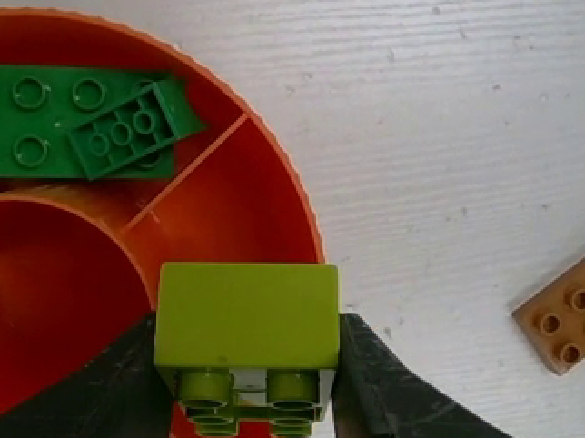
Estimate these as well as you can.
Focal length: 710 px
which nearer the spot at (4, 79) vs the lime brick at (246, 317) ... lime brick at (246, 317)
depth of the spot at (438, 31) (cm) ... 28.2
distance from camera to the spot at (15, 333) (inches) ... 9.6
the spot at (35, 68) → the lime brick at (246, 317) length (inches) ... 4.3
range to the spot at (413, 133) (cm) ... 28.4
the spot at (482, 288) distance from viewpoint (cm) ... 29.3
